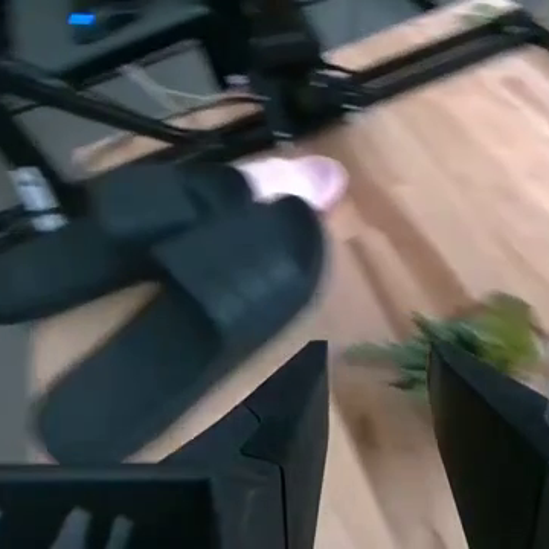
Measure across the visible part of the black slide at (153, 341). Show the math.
True size ≈ 23.8 cm
Edge pixels: (41, 438), (310, 207)
Size in the image = √((310 - 41)² + (438 - 207)²) = 355 px
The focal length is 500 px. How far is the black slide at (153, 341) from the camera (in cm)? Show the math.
Distance = focal length · true size / size in the image = 500 · 23.8 / 355 = 33.5 cm
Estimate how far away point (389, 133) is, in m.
0.716
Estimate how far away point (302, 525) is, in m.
0.074
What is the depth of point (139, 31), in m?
0.953
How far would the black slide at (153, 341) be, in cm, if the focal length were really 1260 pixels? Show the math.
Distance = focal length · true size / size in the image = 1260 · 23.8 / 355 = 84.5 cm
